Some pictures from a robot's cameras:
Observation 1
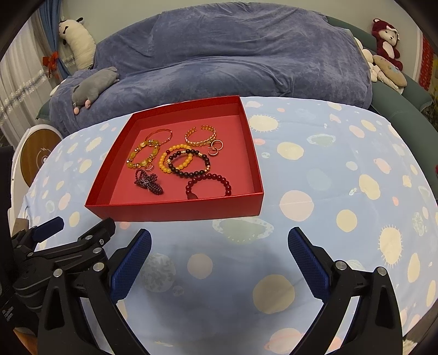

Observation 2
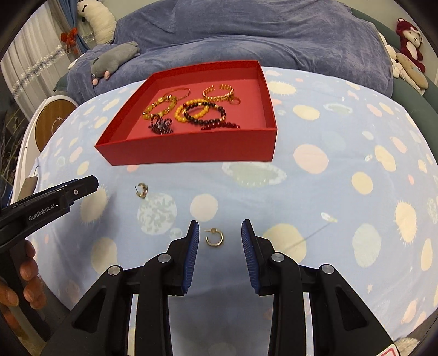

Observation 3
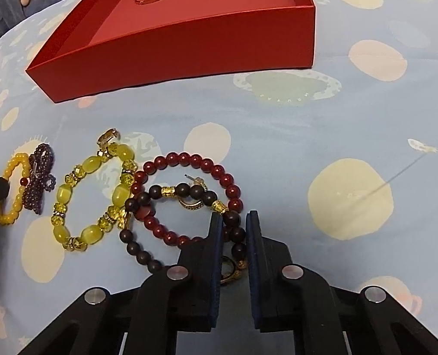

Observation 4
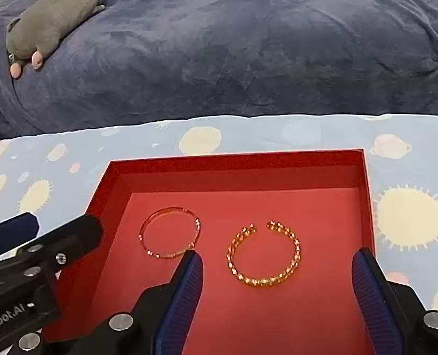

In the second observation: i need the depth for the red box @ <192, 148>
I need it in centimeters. The red box @ <192, 148> lies at roughly 18.6 centimetres from the camera.
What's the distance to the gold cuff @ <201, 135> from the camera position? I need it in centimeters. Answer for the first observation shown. The distance between the camera and the gold cuff @ <201, 135> comes out to 31.8 centimetres.
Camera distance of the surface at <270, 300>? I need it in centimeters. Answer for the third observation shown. The surface at <270, 300> appears at a camera distance of 7.3 centimetres.
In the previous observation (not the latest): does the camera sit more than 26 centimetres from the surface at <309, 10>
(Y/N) N
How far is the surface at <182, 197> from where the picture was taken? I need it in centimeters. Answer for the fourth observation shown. Measured from the camera, the surface at <182, 197> is 32.9 centimetres away.
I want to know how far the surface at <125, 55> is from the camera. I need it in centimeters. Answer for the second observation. Relative to the camera, the surface at <125, 55> sits at a depth of 81.5 centimetres.
